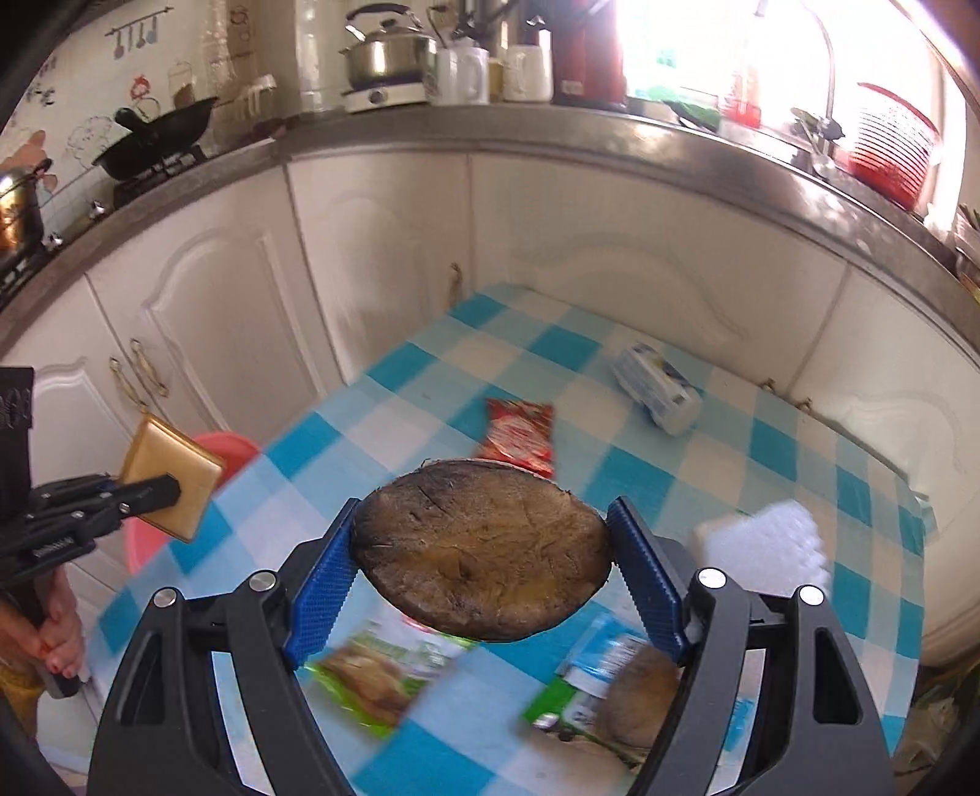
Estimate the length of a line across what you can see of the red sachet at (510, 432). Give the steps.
Real span ≈ 4.4 cm
Opposite edges: (488, 428), (551, 441)
Span in pixels = √((551 − 488)² + (441 − 428)²) = 64 px
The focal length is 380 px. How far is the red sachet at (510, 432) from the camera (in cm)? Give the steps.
Distance from the camera = focal length × real span / span in pixels = 380 × 4.4 / 64 = 26.1 cm
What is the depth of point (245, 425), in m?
0.696
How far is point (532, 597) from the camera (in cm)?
9.7
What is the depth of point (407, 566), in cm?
9.7
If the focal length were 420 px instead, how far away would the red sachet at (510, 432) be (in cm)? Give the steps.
Distance from the camera = focal length × real span / span in pixels = 420 × 4.4 / 64 = 28.9 cm
